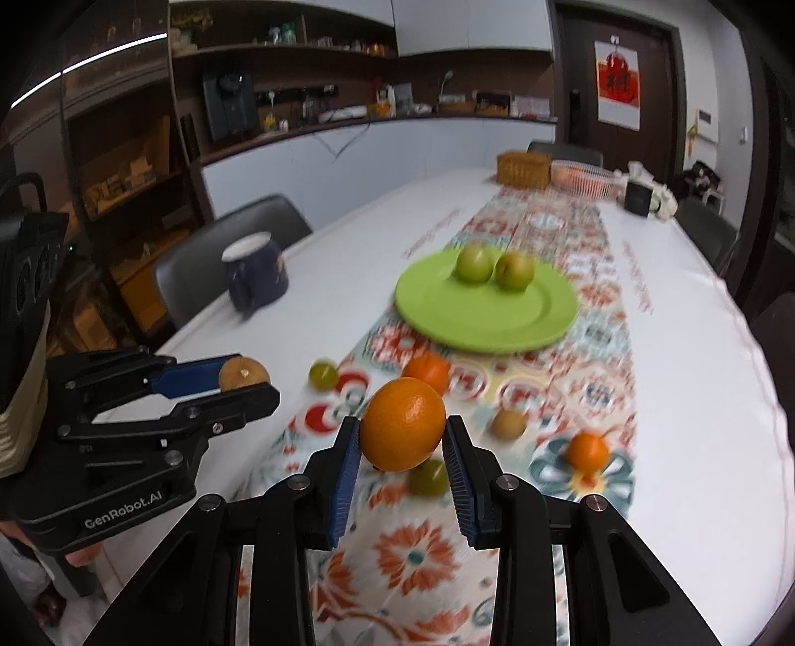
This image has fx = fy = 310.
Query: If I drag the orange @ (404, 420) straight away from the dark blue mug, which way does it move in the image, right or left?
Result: right
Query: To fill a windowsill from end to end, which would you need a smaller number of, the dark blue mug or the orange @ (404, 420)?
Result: the dark blue mug
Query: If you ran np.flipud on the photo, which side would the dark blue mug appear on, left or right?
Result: left
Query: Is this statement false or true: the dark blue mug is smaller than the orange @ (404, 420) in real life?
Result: false
